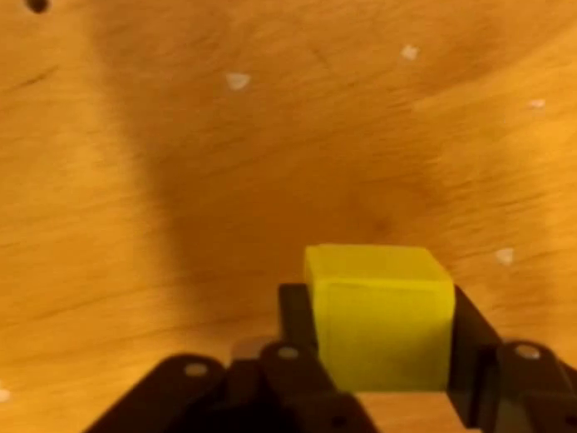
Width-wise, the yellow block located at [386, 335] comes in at 3.4 cm.
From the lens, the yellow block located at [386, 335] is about 15.0 cm away.
